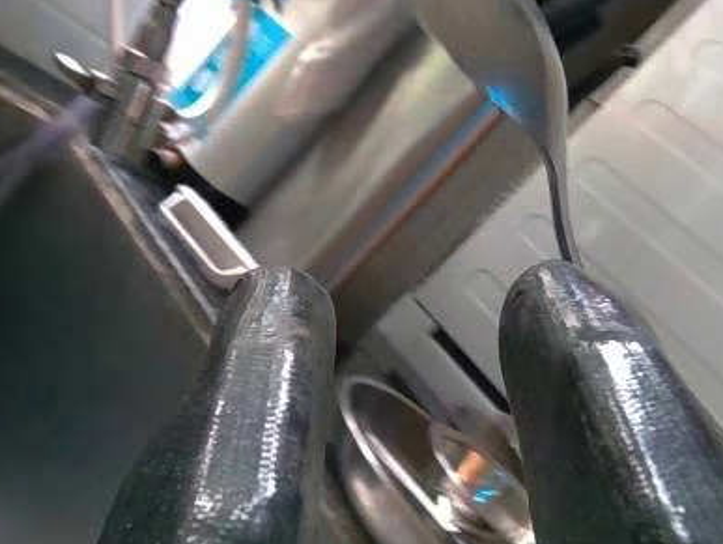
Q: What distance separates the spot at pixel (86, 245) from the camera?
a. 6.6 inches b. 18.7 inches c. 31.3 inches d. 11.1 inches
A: b
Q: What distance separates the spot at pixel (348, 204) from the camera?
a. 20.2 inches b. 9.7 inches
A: a
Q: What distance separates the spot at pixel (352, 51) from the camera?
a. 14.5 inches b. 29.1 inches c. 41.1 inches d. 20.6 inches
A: d
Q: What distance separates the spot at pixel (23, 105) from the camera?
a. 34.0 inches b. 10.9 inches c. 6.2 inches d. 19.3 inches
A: d
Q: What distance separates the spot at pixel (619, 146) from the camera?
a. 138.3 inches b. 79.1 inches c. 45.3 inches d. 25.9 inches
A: d
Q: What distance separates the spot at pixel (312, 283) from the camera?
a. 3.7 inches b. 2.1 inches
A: a
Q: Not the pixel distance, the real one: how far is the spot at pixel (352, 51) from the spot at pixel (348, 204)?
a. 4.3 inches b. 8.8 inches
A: a
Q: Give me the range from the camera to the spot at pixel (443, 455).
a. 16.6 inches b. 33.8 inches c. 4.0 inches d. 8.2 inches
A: a
